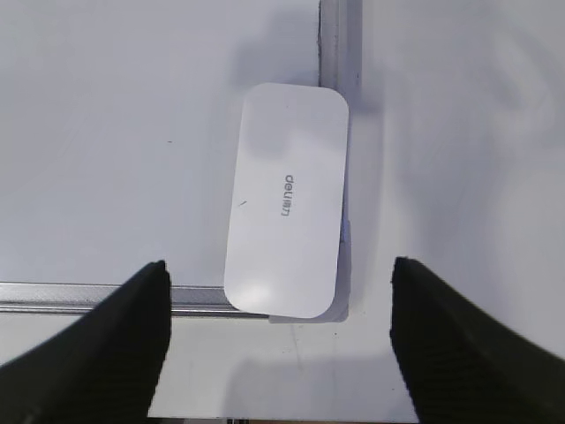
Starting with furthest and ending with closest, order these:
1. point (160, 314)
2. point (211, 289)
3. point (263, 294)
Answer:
point (211, 289) → point (263, 294) → point (160, 314)

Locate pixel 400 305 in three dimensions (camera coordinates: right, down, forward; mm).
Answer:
(30, 28, 112)

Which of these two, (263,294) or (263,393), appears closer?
(263,294)

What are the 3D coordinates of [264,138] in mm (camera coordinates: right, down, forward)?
(-11, -33, 246)

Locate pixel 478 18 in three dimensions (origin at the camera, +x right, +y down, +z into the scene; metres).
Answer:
(0.132, -0.121, 0.298)

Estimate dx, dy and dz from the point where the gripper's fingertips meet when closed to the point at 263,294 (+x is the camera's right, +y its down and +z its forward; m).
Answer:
(-0.010, 0.029, 0.117)

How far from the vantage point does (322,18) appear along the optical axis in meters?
0.28

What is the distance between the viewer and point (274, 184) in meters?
0.24

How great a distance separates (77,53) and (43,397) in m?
0.26

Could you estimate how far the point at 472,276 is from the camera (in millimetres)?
284

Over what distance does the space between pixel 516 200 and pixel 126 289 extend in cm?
26.9

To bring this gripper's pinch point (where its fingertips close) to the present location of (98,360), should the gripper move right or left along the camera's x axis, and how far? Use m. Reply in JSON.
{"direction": "left", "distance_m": 0.031}

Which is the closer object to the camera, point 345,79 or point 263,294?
point 263,294

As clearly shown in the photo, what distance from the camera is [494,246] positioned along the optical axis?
0.939 feet

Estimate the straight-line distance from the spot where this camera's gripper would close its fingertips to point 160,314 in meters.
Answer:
0.03

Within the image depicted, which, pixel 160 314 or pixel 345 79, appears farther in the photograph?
pixel 345 79

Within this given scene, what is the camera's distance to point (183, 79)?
10.97 inches

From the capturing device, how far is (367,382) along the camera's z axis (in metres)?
0.28

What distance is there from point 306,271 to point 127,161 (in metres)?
0.13

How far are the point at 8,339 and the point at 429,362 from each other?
267 millimetres

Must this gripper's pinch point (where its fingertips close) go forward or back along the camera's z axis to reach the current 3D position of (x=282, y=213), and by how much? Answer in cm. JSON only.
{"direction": "forward", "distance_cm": 11.7}

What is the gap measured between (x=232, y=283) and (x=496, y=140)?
0.20m

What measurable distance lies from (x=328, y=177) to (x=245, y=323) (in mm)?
108

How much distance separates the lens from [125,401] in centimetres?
8.9

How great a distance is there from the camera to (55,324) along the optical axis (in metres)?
0.27

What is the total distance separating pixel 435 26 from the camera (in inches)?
11.67

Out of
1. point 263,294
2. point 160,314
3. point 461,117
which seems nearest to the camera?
point 160,314
